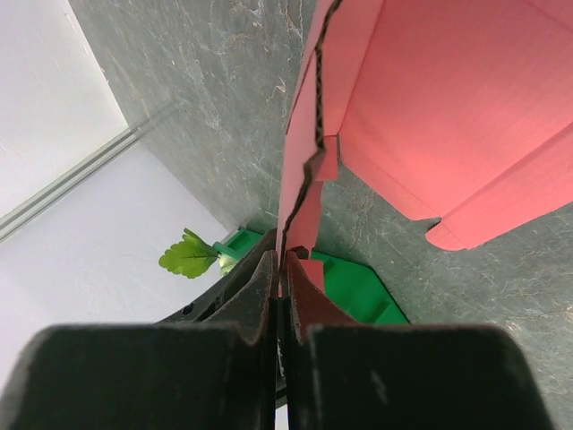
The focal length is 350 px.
nearest to cam (the spot at (239, 13)|the spot at (122, 308)) = spot at (239, 13)
camera range to the spot at (143, 141) (centimeters) = 77
depth at the spot at (207, 155) (centimeters) = 47
the spot at (239, 13) to the spot at (122, 308) dist (centimeters) = 73
camera distance difference the spot at (523, 332) vs the spot at (331, 317) (centimeters) = 15
